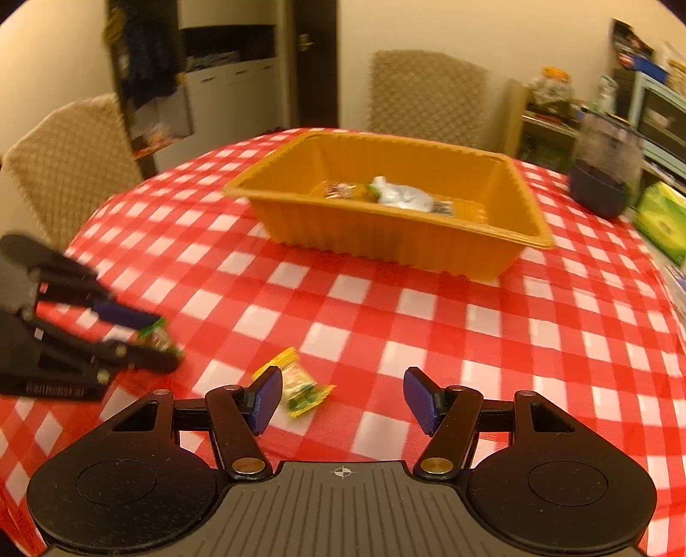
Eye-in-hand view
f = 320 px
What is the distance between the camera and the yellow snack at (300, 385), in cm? 18.3 centimeters
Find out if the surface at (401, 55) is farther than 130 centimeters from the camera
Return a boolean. False
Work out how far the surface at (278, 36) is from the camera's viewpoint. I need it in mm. 2286 millimeters
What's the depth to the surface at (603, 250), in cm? 31.0 centimeters
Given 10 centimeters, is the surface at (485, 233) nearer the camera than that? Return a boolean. False
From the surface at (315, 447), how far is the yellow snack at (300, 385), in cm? 3.8 centimeters
